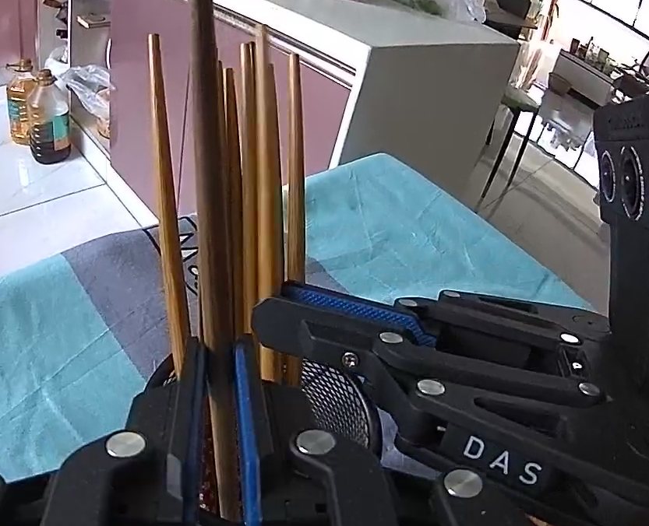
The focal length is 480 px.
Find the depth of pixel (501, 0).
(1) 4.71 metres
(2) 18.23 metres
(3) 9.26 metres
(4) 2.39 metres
(4)
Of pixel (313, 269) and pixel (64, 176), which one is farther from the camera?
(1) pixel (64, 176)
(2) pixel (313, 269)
(1)
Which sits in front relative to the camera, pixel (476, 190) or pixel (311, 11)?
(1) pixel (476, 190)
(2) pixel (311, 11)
(2)
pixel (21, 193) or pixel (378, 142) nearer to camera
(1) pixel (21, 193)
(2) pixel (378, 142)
(2)
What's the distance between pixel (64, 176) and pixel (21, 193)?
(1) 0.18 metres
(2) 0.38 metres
(1)
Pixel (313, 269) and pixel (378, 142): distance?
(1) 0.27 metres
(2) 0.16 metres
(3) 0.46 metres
(3)
